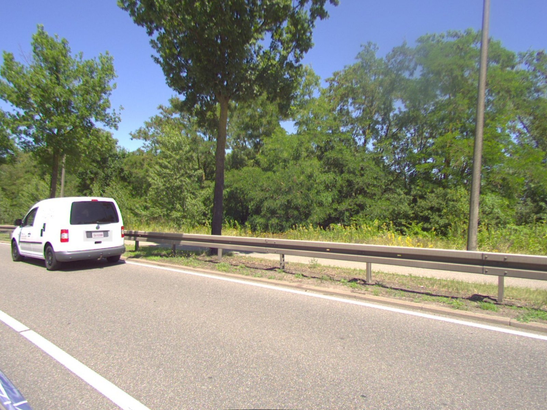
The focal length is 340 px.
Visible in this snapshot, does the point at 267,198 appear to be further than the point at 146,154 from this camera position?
No

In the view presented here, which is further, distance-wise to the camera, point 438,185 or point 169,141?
point 169,141

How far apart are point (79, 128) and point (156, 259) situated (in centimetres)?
1164

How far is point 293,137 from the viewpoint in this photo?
20693 millimetres

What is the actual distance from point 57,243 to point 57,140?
10967 millimetres

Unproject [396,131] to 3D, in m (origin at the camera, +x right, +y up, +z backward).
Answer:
(7.71, 4.51, -21.64)

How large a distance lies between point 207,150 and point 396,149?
14573 millimetres

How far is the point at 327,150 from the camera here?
20.8 m

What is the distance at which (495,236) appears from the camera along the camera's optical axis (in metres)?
10.2

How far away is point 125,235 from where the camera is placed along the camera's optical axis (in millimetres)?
7903

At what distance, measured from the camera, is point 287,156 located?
20036mm

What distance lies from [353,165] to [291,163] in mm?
3661

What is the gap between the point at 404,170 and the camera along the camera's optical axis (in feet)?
72.2

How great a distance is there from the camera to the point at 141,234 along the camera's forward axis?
8.18m

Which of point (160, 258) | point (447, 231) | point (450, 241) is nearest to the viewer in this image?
point (160, 258)

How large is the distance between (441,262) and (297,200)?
502 inches

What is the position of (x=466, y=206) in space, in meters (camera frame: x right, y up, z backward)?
(7.72, -0.07, -13.88)

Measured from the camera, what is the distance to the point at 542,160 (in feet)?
57.4

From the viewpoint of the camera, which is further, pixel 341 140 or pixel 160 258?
pixel 341 140

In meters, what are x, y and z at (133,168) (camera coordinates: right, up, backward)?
(-14.53, 3.70, -34.96)

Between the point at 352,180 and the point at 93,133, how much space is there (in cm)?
1455

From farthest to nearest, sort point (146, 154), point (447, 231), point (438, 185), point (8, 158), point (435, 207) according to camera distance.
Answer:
point (146, 154) → point (8, 158) → point (438, 185) → point (435, 207) → point (447, 231)

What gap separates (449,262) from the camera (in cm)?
508
